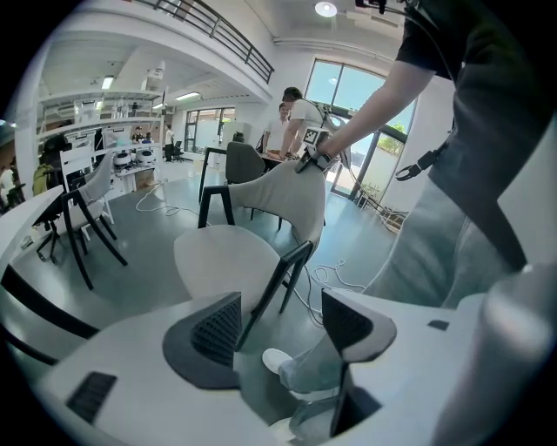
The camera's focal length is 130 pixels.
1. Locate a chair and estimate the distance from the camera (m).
x=253, y=226, 1.48 meters
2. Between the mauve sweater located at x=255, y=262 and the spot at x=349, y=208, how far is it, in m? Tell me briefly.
I can't find the mauve sweater in this picture.
